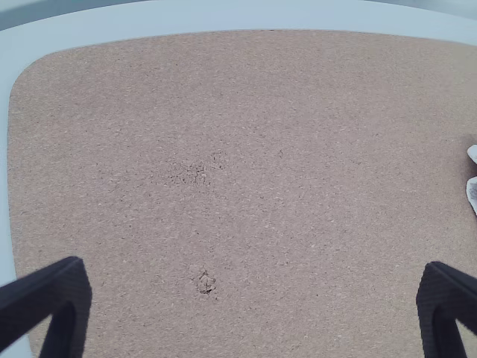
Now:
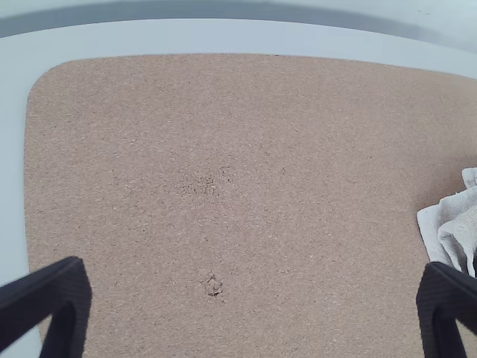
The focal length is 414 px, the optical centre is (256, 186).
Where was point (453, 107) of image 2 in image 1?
[464, 78]
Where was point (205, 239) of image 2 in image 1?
[195, 232]
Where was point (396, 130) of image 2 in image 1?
[404, 104]
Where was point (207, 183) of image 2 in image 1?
[197, 172]
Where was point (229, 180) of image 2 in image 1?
[221, 167]
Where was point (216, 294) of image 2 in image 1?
[209, 291]
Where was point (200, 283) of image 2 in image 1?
[192, 279]
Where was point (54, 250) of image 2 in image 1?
[40, 251]
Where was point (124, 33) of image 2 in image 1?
[108, 18]
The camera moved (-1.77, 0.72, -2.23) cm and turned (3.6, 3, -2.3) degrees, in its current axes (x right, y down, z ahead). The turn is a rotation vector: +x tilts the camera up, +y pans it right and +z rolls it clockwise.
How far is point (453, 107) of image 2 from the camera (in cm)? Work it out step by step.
Same point in image 1: (464, 78)
Lens distortion: too large to triangulate
Depth ≈ 42.4 cm
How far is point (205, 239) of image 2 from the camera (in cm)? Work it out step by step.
Same point in image 1: (195, 232)
Lens distortion: small
With the camera's turn undone = (195, 232) rotated by (-3.6, -3, 2.3) degrees = (170, 256)
Disparity in x = 170 − 205 = -35 px
Pixels from centre = 170 − 256 = -86 px
Depth = (focal length × move right − pixels from centre × move ahead) / disparity = (414 × (-1.77) − (-86) × (-2.23)) / (-35) = (-732.78 − 191.78) / (-35) = -924.56 / (-35) = 26.4 cm
